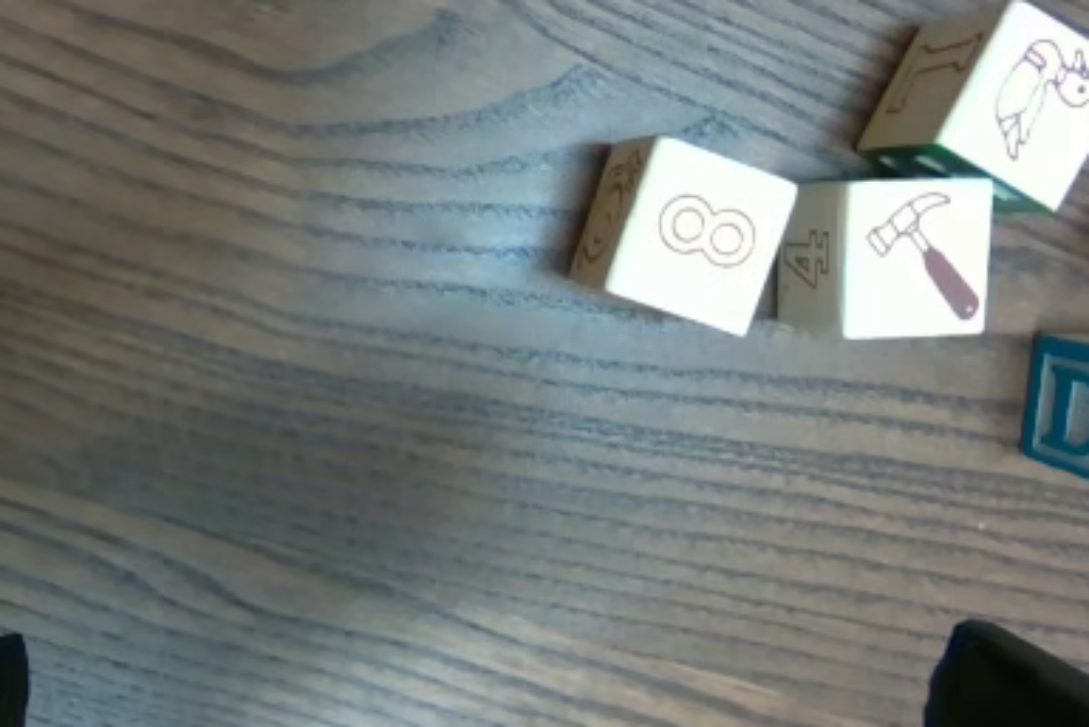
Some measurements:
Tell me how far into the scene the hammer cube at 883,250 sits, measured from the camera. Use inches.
6.8 inches
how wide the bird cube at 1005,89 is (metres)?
0.039 metres
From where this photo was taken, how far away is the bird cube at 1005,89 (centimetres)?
17.1 centimetres
